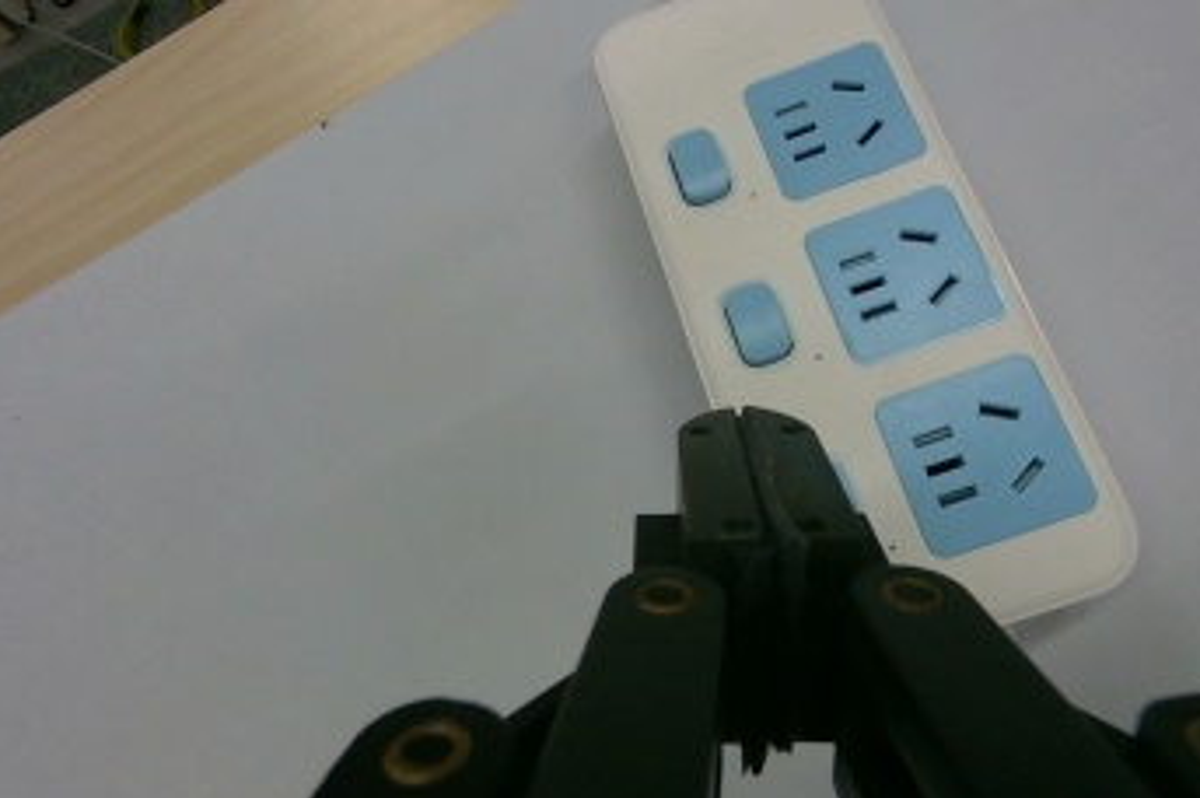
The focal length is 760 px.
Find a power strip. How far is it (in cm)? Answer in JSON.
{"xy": [862, 327], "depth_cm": 16.2}
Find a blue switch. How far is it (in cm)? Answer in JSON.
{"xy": [701, 173], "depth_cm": 17.6}
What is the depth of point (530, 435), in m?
0.20
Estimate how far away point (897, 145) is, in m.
0.17
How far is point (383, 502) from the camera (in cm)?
20.0
